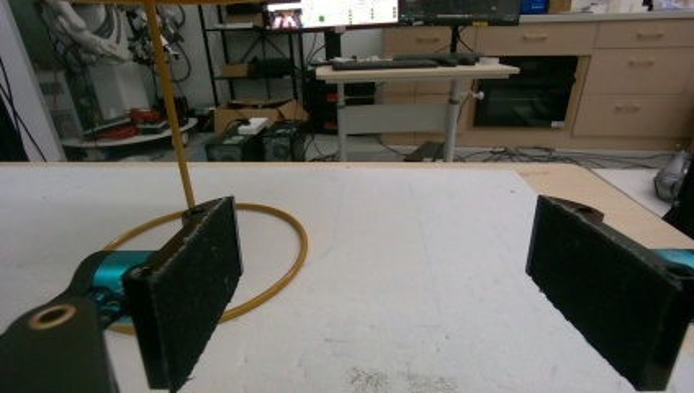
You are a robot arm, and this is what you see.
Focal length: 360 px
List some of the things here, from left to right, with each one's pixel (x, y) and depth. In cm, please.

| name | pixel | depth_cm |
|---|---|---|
| cardboard box | [228, 69] | 296.5 |
| cardboard box | [241, 20] | 294.2 |
| black metal shelf | [262, 33] | 309.8 |
| cardboard box | [275, 110] | 251.6 |
| white standing desk | [413, 277] | 24.1 |
| wooden drawer cabinet | [414, 38] | 237.3 |
| white standing desk | [421, 117] | 193.8 |
| black keyboard | [421, 63] | 149.3 |
| black keyboard | [441, 58] | 162.2 |
| wooden drawer cabinet | [537, 38] | 228.4 |
| wooden drawer cabinet | [599, 115] | 241.0 |
| wooden drawer cabinet | [611, 71] | 229.1 |
| wooden drawer cabinet | [652, 33] | 217.4 |

